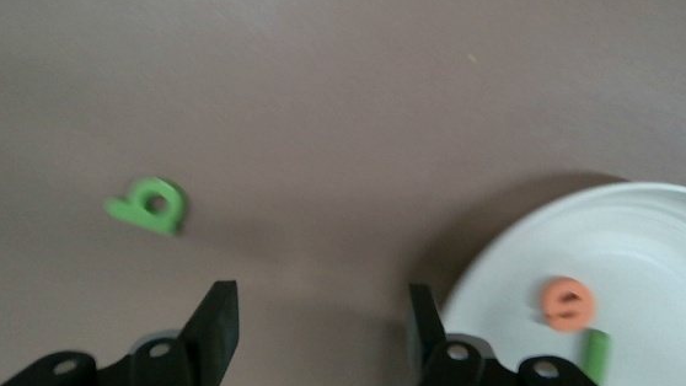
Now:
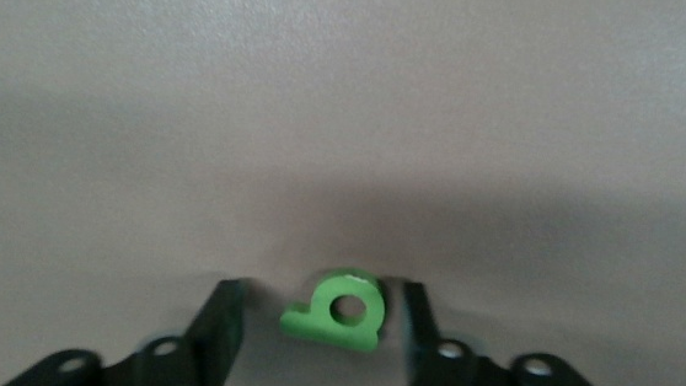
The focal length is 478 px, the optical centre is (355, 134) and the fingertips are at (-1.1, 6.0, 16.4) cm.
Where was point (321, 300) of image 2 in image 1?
[137, 194]
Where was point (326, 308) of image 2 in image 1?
[140, 200]
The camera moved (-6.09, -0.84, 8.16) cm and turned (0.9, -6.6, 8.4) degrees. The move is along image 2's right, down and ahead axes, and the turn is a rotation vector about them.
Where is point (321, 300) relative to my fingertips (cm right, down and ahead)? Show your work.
In image 1: (137, 194)
Lens distortion: small
Corrected for the turn = (137, 194) rotated by (-0.9, 6.6, -8.4) degrees = (211, 225)
Shift in x = 211 − 321 = -110 px
Pixels from centre = 211 − 355 = -144 px
Depth = (focal length × move right − pixels from centre × move ahead) ÷ shift = (478 × (-6.09) − (-144) × 8.16) ÷ (-110) = (-2911.02 − (-1175.04)) ÷ (-110) = -1735.98 ÷ (-110) = 15.8 cm
Right of the camera = (x − centre x) × depth ÷ focal length = (321 − 355) × 15.8 ÷ 478 = -1.1 cm
Down from the camera = (y − centre y) × depth ÷ focal length = (300 − 134) × 15.8 ÷ 478 = 5.5 cm
Offset = (right, down, depth) − fingertips = (-1.1, 5.5, 15.8) − (-1.1, 6.0, 16.4) = (0.0, -0.5, -0.6) cm
If I closed now, would that point be between the fingertips? yes
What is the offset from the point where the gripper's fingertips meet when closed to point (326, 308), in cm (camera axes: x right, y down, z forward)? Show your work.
In image 1: (140, 200)
Lens distortion: small
Corrected for the turn = (140, 200) rotated by (-0.9, 6.6, -8.4) degrees = (214, 230)
Shift in x = 214 − 326 = -112 px
Pixels from centre = 214 − 355 = -141 px
Depth = (focal length × move right − pixels from centre × move ahead) ÷ shift = (478 × (-6.09) − (-141) × 8.16) ÷ (-112) = (-2911.02 − (-1150.56)) ÷ (-112) = -1760.46 ÷ (-112) = 15.7 cm
Right of the camera = (x − centre x) × depth ÷ focal length = (326 − 355) × 15.7 ÷ 478 = -1.0 cm
Down from the camera = (y − centre y) × depth ÷ focal length = (308 − 134) × 15.7 ÷ 478 = 5.7 cm
Offset = (right, down, depth) − fingertips = (-1.0, 5.7, 15.7) − (-1.1, 6.0, 16.4) = (0.1, -0.3, -0.7) cm
If I closed now, would that point be between the fingertips? yes
